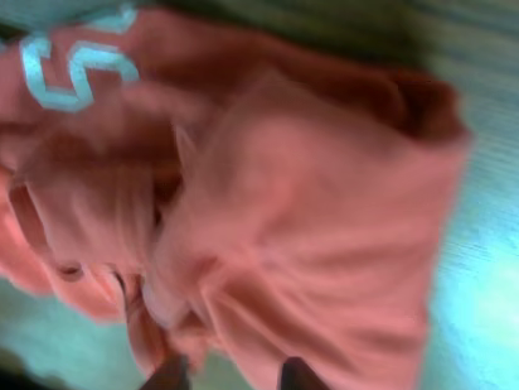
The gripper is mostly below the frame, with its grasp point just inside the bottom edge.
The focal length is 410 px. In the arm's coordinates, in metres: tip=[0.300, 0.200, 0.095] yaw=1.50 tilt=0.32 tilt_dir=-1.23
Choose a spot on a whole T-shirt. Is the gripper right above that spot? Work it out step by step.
Whole T-shirt: at (289, 174)
Where the gripper would land: (283, 239)
Offset right in the image: about 0.000 m
Offset up in the image: about 0.026 m
Image right, in the arm's axes = (cos(yaw), sin(yaw)) = (cos(1.50), sin(1.50)) = (0.071, 0.997)
Image up, in the arm's axes = (-sin(yaw), cos(yaw)) = (-0.997, 0.071)
Move = offset right * image right + offset up * image up = 0.000 * (0.071, 0.997) + 0.026 * (-0.997, 0.071) = (-0.026, 0.002) m
Goal = tip + move = (0.300, 0.200) + (-0.026, 0.002) = (0.274, 0.202) m
Length of the move = sqrt((-0.026)^2 + 0.002^2) = 0.026 m
Lined up (within 0.02 m)? 0.026 >= 0.02, so no
